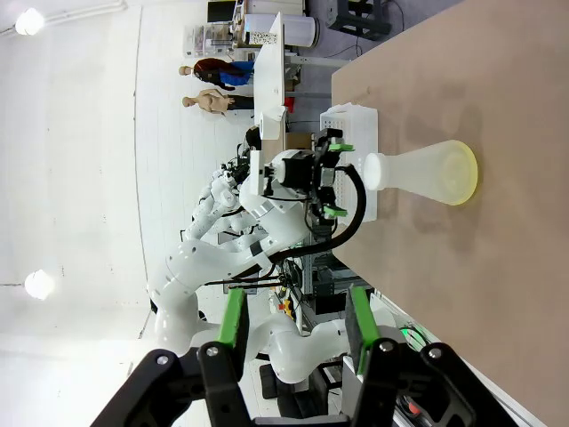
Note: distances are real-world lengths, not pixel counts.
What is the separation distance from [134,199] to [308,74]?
9.298 ft

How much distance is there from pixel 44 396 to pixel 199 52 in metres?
4.69

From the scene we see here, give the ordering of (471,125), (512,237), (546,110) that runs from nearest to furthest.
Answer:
(546,110)
(512,237)
(471,125)

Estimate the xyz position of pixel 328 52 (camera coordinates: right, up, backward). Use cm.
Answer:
(43.6, 170.4, -297.0)

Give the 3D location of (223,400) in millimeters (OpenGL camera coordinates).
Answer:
(-18, -53, -83)

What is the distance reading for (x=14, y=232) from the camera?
11.652ft

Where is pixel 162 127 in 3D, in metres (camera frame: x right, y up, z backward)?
(-1.689, 1.252, -4.075)

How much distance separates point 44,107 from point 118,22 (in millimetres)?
1623

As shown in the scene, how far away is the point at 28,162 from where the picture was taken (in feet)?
11.51

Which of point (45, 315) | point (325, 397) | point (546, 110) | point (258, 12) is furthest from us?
point (45, 315)

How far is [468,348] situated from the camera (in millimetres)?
448

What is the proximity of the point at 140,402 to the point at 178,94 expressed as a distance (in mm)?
4607

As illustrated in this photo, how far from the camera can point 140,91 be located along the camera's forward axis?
153.55 inches

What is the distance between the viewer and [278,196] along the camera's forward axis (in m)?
0.58

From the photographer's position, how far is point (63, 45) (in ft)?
11.27

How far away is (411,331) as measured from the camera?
836 millimetres

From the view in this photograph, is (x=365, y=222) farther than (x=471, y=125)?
Yes

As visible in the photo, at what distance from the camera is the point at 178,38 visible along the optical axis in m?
3.94

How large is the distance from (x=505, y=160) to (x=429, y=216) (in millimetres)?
205

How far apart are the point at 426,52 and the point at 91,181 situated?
14.630 feet

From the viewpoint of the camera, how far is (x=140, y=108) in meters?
3.94

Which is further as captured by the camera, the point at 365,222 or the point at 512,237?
the point at 365,222

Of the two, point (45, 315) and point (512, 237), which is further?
point (45, 315)
